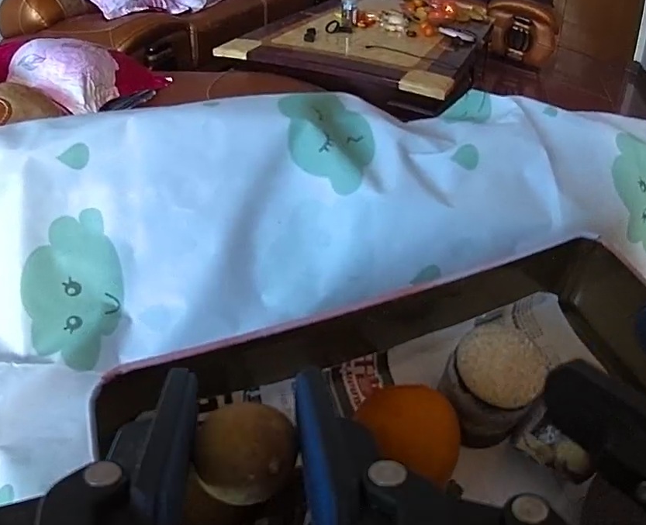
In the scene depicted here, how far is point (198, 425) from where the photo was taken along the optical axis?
4.06 inches

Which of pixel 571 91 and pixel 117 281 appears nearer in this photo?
pixel 117 281

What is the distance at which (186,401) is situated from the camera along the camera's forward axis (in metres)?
0.101

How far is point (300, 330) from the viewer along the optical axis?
0.139 meters

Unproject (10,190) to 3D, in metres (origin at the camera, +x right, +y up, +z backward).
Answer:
(-0.131, 0.031, -0.168)

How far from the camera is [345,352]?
16.2cm

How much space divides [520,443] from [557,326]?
0.071 meters

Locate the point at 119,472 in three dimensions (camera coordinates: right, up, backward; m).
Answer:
(-0.035, -0.037, -0.072)

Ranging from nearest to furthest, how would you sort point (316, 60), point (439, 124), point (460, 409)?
point (460, 409), point (439, 124), point (316, 60)

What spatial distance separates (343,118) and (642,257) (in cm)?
17.5

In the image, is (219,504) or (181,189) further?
(181,189)

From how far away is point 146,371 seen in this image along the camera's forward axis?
4.83 inches

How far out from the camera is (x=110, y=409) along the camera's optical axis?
0.384 feet

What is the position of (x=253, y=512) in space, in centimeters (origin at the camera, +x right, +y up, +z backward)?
(-1.7, -6.7, -11.4)

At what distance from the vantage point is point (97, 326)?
17.2 cm

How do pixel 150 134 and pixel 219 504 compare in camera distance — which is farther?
pixel 150 134

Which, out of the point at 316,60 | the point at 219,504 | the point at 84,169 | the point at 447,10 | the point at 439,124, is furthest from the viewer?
the point at 447,10

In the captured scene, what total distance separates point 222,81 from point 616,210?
1.333 meters

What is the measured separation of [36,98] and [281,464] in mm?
1059

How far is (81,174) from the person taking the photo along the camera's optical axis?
17.7cm

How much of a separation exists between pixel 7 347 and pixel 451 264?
18.6 centimetres

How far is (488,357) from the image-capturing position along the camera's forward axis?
147 mm

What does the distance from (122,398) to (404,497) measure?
0.281 feet
